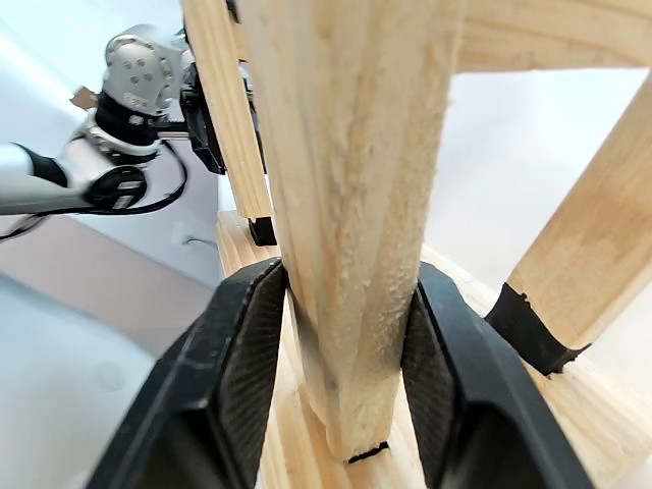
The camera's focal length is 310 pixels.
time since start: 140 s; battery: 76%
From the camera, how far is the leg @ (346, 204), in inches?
Around 2 inches
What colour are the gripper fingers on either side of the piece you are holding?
Black
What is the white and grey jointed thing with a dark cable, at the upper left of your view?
A robot arm
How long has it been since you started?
140 s
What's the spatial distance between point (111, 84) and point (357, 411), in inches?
Around 13 inches
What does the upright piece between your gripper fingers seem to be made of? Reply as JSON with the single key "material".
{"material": "wood"}
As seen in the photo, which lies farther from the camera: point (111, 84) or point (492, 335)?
Point (111, 84)
